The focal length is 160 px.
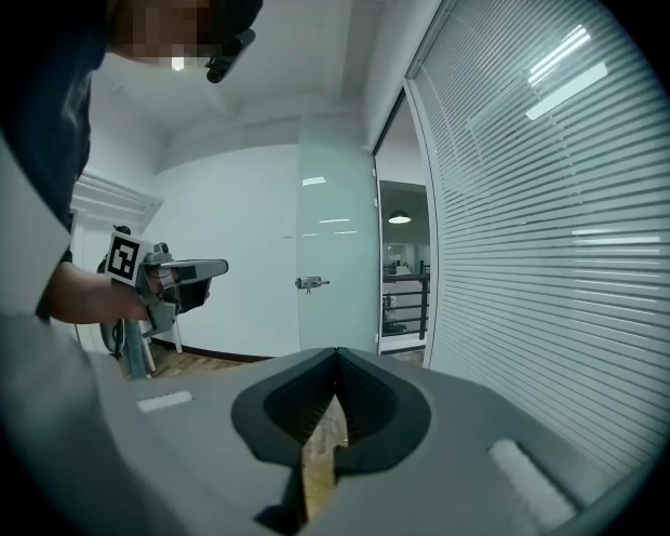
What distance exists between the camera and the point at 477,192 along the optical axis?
0.445 meters

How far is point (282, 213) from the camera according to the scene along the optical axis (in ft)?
5.213

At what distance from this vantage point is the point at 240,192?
61.34 inches

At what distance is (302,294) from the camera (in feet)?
3.408

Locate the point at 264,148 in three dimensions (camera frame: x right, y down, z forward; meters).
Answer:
(-0.819, -1.375, 1.558)

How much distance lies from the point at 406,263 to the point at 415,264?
0.169 metres

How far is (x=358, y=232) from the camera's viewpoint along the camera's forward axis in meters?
1.398

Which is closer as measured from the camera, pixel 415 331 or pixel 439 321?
pixel 439 321

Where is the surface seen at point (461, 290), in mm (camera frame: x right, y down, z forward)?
(502, 88, 548)

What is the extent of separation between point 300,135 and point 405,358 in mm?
2413

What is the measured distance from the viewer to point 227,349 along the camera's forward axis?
5.232 feet

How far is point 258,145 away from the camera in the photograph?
62.83 inches

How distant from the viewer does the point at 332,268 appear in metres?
1.212

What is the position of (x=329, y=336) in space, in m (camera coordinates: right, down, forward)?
(-0.046, 0.524, 1.193)

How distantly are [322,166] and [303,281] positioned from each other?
875mm

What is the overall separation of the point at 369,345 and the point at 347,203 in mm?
1358

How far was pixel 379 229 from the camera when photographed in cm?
158.8

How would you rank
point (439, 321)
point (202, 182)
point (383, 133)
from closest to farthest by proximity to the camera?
1. point (439, 321)
2. point (383, 133)
3. point (202, 182)

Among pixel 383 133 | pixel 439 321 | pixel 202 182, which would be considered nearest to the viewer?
pixel 439 321

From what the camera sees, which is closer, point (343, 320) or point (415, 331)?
point (343, 320)

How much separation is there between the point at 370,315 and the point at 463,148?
142.5 cm

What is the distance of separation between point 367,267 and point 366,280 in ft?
0.394

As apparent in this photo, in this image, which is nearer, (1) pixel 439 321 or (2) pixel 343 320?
(1) pixel 439 321
